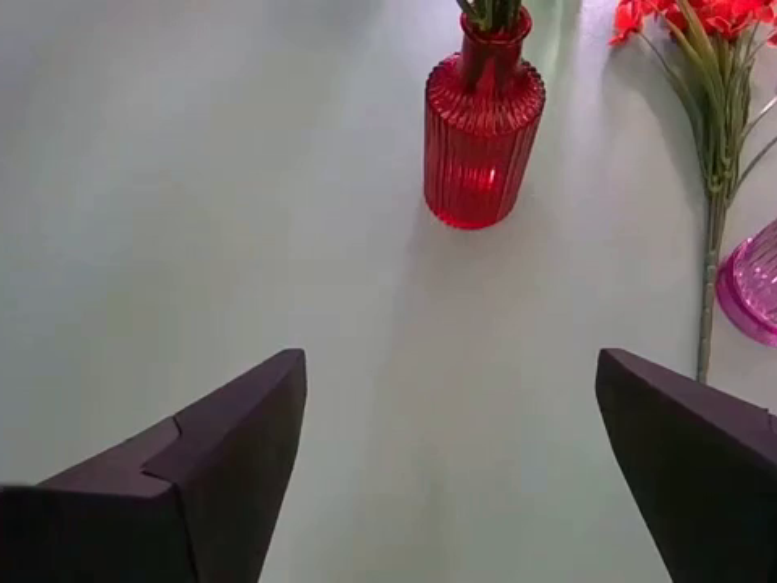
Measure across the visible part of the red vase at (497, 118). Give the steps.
Actual span ≈ 5.5 cm
Edge pixels: (425, 117), (539, 120)
Span in the image = √((539 - 425)² + (120 - 117)²) = 114 px
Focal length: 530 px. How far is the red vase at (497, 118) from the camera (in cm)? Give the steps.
Distance from the camera = focal length · actual span / span in the image = 530 · 5.5 / 114 = 25.6 cm
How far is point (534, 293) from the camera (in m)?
0.307
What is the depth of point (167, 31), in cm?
39.6
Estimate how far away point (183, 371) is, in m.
0.288
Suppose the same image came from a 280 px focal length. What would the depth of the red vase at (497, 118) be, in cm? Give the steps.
Distance from the camera = focal length · actual span / span in the image = 280 · 5.5 / 114 = 13.5 cm
